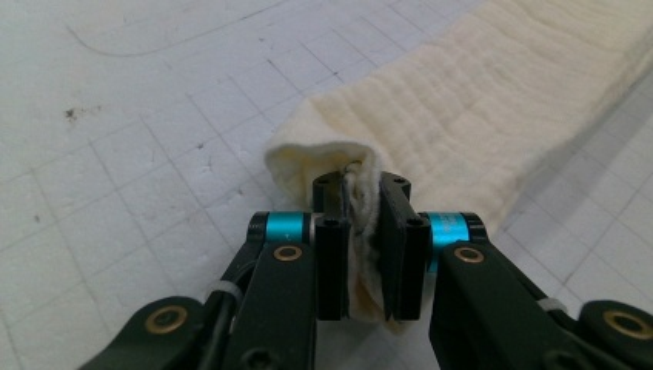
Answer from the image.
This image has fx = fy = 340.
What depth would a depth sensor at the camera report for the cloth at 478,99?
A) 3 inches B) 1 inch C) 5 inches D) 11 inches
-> C) 5 inches
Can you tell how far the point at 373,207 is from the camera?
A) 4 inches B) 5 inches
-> A) 4 inches
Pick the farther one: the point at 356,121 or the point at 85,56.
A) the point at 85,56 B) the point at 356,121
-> A) the point at 85,56
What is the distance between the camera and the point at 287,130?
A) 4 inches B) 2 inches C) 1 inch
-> A) 4 inches
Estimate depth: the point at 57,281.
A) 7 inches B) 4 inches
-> B) 4 inches
